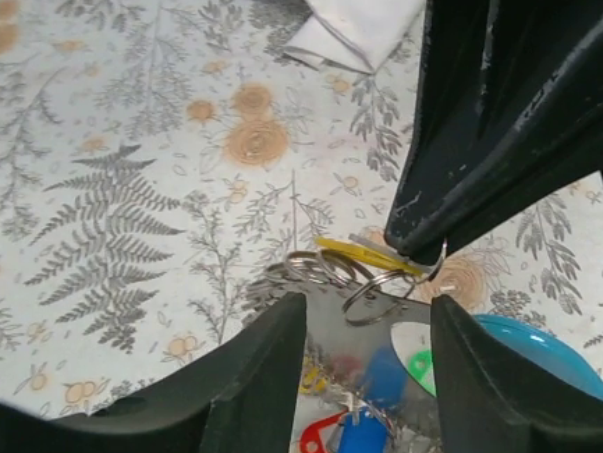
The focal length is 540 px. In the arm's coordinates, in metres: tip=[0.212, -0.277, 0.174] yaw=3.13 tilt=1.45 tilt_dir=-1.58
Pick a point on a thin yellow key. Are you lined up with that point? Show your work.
Thin yellow key: pixel (364, 255)
Where the gripper would land, going straight down: (365, 310)
Offset right in the picture ≈ 0.001 m
Offset up in the picture ≈ 0.008 m
Picture right, in the arm's axes = (cos(yaw), sin(yaw)) = (cos(3.13), sin(3.13)) = (-1.000, 0.012)
Picture up, in the arm's axes = (-sin(yaw), cos(yaw)) = (-0.012, -1.000)
Move = offset right × picture right + offset up × picture up = 0.001 × (-1.000, 0.012) + 0.008 × (-0.012, -1.000) = (-0.001, -0.008) m
Target = tip + move = (0.212, -0.277) + (-0.001, -0.008) = (0.211, -0.285) m
Distance to move = √((-0.001)² + (-0.008)²) = 0.008 m
Lined up (within 0.02 m)? 0.008 < 0.02, so yes
